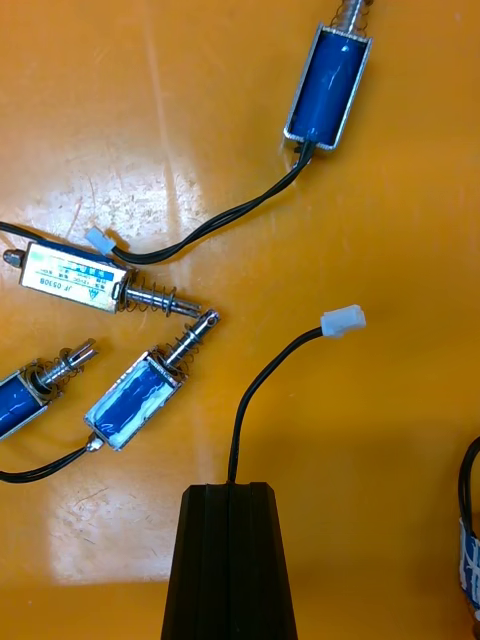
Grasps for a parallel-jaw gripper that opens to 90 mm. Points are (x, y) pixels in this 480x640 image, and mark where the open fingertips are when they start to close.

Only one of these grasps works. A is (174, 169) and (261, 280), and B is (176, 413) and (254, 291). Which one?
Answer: A

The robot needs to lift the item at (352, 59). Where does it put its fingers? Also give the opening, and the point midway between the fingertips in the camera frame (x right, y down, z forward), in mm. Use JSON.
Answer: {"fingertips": [[18, 202], [244, 356]], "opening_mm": 86, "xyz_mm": [-31, -9, 124]}

